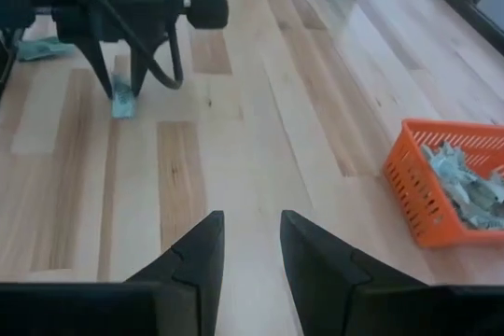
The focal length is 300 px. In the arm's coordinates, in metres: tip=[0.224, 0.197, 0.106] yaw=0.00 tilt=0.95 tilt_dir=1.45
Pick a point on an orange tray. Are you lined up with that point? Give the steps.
Orange tray: pixel (489, 143)
Going straight down, the gripper lands at: (207, 294)
Error right in the picture: about 0.275 m
Error up in the picture: about 0.145 m
Picture right, in the arm's axes = (cos(yaw), sin(yaw)) = (cos(0.00), sin(0.00)) = (1.000, 0.000)
Picture up, in the arm's axes = (-sin(yaw), cos(yaw)) = (0.000, 1.000)
Move = error right * picture right + error up * picture up = 0.275 * (1.000, 0.000) + 0.145 * (0.000, 1.000) = (0.275, 0.145) m
Goal = tip + move = (0.224, 0.197) + (0.275, 0.145) = (0.499, 0.342) m
Distance to move = sqrt(0.275^2 + 0.145^2) = 0.311 m
Lined up (within 0.02 m)? 0.311 >= 0.02, so no
